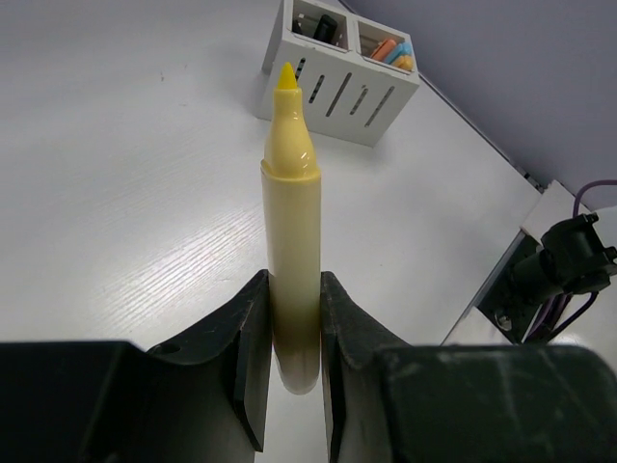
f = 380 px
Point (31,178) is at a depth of 380 millimeters.
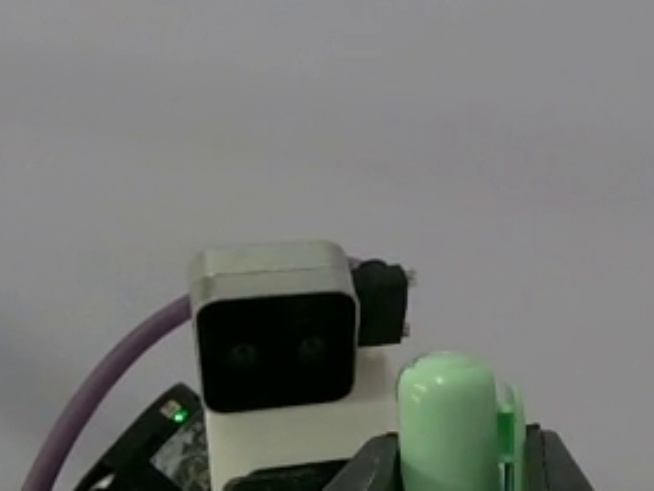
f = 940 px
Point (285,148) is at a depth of 624 millimeters.
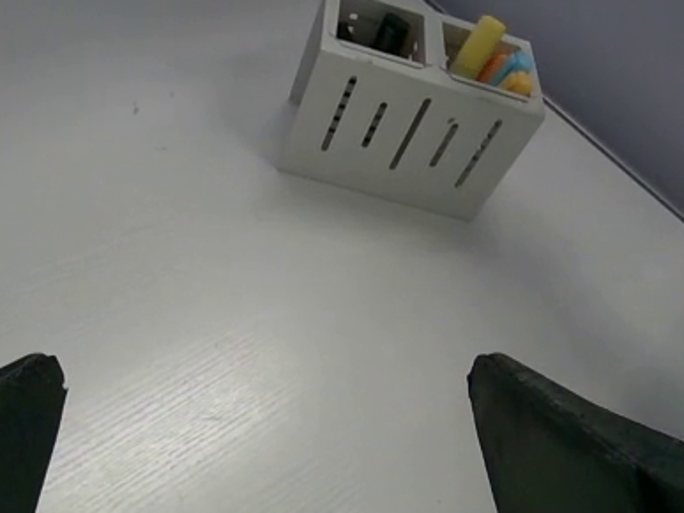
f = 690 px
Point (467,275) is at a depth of 608 millimeters.
